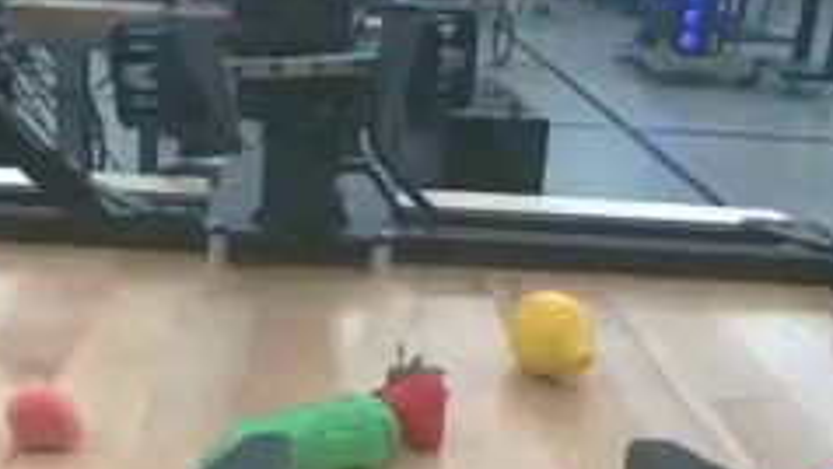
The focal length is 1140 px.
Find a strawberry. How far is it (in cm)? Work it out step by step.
Position in the image: (411, 390)
Edge pixels: (411, 358), (411, 446)
Size in the image = 446 - 358 = 88 px
True size ≈ 4.1 cm
Depth = focal length * true size / size in the image = 1140 * 4.1 / 88 = 53.1 cm
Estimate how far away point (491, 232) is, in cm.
80.8
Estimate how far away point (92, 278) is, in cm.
72.1
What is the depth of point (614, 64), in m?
5.12
